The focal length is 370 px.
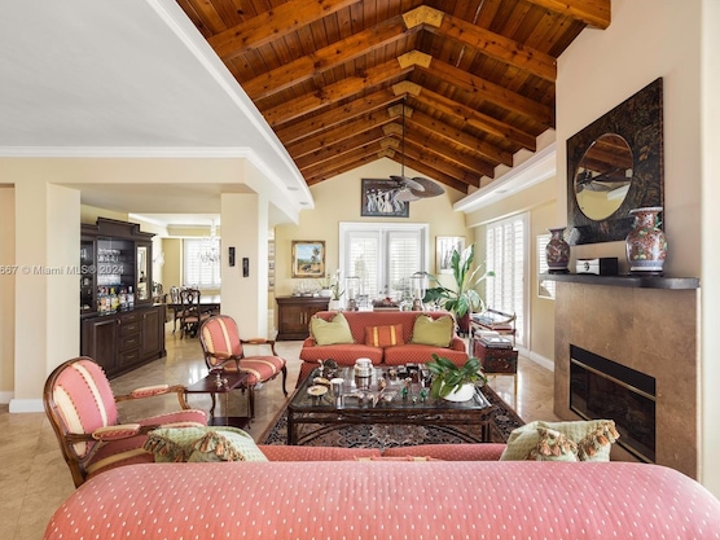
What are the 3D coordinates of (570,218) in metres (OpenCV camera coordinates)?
(1.90, -0.47, 3.23)

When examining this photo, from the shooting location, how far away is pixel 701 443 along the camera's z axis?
196 cm

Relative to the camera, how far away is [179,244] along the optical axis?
10.6 m

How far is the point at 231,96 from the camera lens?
276 cm

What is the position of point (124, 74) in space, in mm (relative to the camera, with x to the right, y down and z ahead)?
(-1493, -1248, 2399)

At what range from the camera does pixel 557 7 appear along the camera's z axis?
2.69 meters

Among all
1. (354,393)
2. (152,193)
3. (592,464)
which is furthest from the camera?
(152,193)

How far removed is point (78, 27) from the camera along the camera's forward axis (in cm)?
194

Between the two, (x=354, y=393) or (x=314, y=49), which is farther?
(x=314, y=49)

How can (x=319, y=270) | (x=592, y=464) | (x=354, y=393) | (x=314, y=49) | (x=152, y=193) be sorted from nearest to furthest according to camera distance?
(x=592, y=464), (x=354, y=393), (x=314, y=49), (x=152, y=193), (x=319, y=270)

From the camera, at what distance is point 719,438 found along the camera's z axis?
195cm

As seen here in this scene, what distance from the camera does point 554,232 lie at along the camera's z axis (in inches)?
125

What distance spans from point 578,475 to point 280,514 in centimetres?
84

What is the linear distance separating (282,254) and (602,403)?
6.58m

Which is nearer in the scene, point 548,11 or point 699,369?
point 699,369

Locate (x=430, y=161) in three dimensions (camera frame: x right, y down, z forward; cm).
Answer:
(146, -223, 748)

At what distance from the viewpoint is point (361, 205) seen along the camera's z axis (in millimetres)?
8099

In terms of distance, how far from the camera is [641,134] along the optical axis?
2.35 metres

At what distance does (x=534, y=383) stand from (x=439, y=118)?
4.16m

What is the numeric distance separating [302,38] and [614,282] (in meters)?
3.27

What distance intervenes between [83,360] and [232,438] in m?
1.51

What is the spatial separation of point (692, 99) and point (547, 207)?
3.33m
